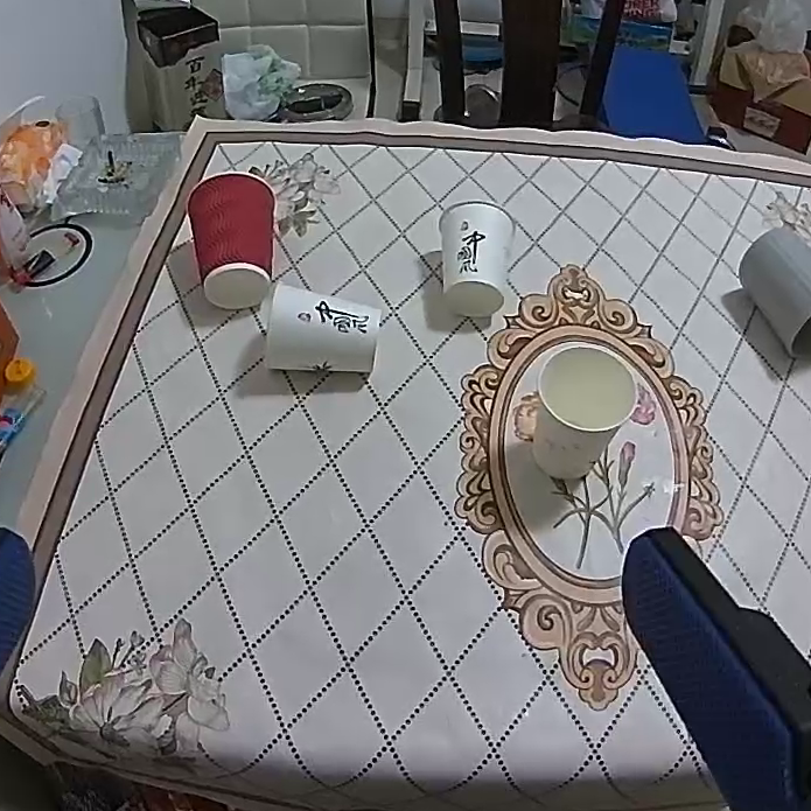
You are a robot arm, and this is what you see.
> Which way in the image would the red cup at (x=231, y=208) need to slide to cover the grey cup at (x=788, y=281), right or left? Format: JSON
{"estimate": "right"}
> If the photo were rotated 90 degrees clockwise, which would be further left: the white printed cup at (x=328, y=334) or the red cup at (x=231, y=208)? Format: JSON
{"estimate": "the white printed cup"}
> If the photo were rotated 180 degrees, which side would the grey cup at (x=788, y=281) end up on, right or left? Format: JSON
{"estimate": "left"}
